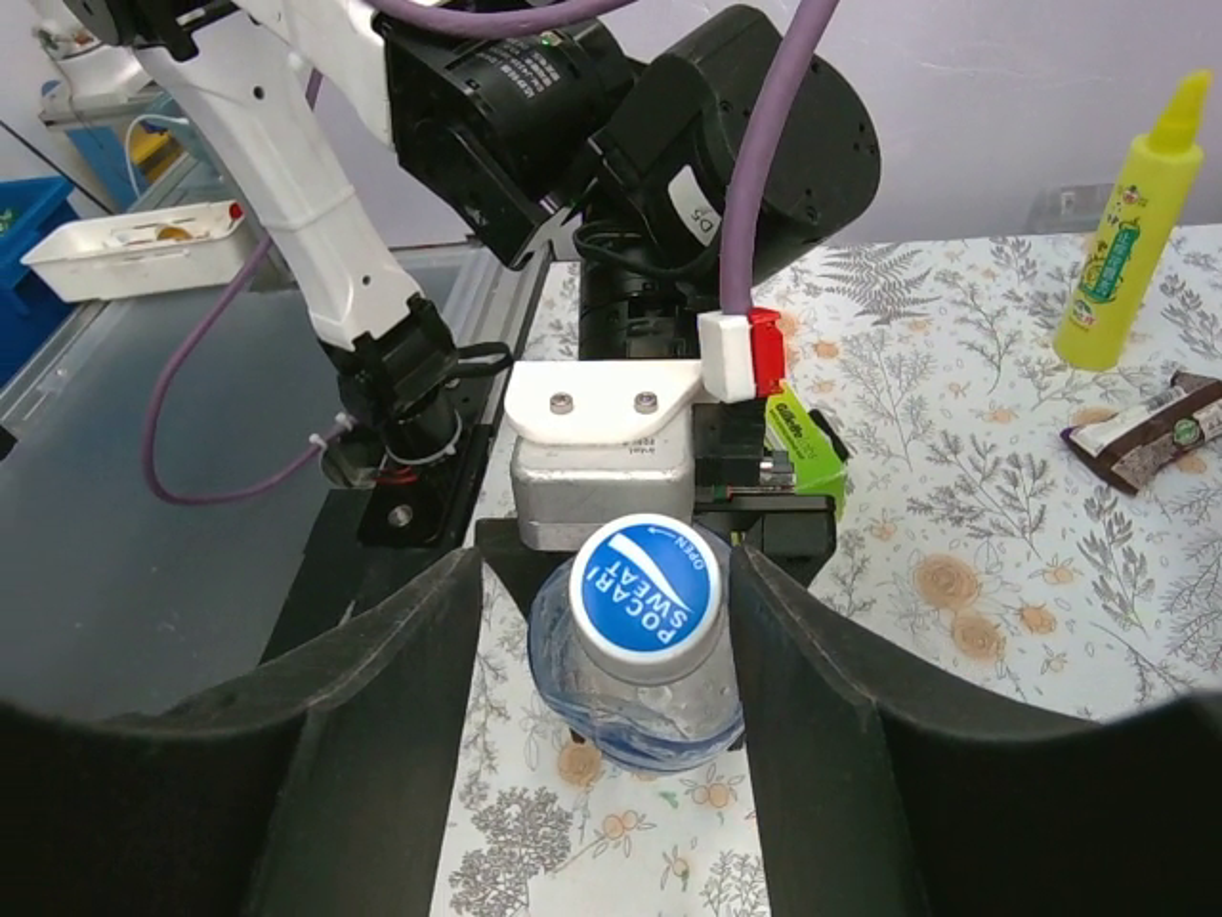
Cutting the photo along a vertical line between the blue-topped white cap near (646, 574) and the bottle near (1152, 190), which half, right or left, would the blue-topped white cap near (646, 574) end up in?
left
If an editor dragged the two together until they overlapped, respecting occlusion by depth, which of the bottle near (1152, 190) or the blue-topped white cap near (646, 574) would get covered?
the bottle
When the blue-topped white cap near (646, 574) is pulled away from the bottle near (1152, 190), which side of the blue-topped white cap near (646, 574) goes first, right or left?
left
Consider two claims. First: the blue-topped white cap near (646, 574) is farther from the lens than the bottle near (1152, 190). Second: the bottle near (1152, 190) is farther from the lens than the blue-topped white cap near (646, 574). Which one is correct, the second claim or the first claim?
the second claim
